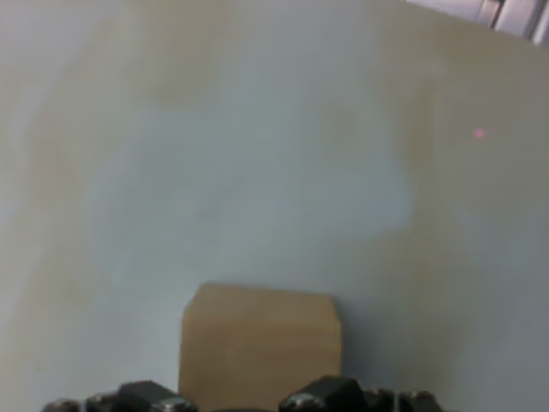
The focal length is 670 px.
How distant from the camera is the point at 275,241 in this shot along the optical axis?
297 millimetres

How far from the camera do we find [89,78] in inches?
11.54

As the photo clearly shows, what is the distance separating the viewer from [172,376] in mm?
301

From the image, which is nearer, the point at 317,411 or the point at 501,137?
the point at 317,411

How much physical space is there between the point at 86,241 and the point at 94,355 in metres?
0.051

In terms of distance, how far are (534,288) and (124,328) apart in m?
0.180

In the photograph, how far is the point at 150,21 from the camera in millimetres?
292

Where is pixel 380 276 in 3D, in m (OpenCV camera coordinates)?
(0.046, 0.031, 0.298)

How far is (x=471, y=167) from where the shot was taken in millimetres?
296

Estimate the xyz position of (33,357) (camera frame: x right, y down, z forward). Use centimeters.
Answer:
(-10.8, 6.8, 30.0)

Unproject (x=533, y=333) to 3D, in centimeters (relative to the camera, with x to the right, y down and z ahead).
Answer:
(11.3, 5.5, 30.1)

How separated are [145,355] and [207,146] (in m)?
0.097

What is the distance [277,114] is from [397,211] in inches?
2.65

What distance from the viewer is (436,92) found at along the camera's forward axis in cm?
29.4

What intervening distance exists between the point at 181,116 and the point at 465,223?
13.2 centimetres

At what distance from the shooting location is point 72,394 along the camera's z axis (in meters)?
0.301

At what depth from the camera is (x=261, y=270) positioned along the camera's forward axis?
0.298m

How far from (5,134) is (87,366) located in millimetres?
109

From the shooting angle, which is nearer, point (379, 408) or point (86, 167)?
point (379, 408)

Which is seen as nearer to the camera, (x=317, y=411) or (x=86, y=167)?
(x=317, y=411)

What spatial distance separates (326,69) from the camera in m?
0.293
